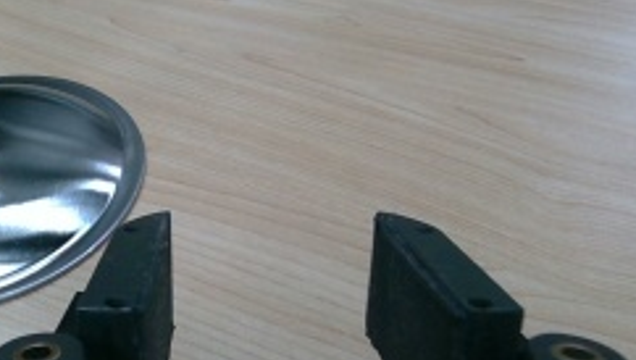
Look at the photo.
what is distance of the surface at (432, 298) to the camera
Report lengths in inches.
The surface at (432, 298) sits about 3.2in away.
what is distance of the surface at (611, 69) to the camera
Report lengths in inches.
The surface at (611, 69) sits about 13.3in away.
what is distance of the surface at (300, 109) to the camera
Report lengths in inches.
The surface at (300, 109) sits about 11.5in away.
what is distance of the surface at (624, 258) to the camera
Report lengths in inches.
The surface at (624, 258) sits about 9.5in away.
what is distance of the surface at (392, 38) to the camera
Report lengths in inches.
The surface at (392, 38) sits about 13.6in away.
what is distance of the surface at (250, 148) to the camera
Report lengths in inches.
The surface at (250, 148) sits about 10.5in away.
